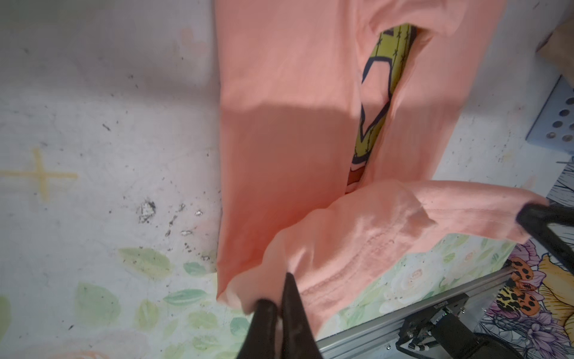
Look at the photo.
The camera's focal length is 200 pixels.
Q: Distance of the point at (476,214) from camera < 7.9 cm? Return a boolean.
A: false
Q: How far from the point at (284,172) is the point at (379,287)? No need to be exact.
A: approximately 28 cm
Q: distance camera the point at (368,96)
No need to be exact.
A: approximately 18 cm
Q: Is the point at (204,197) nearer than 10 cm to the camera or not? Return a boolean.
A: false
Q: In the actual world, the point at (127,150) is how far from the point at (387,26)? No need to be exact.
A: approximately 19 cm
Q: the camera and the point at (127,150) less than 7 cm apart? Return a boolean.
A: false
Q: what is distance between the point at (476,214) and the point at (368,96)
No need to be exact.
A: approximately 13 cm
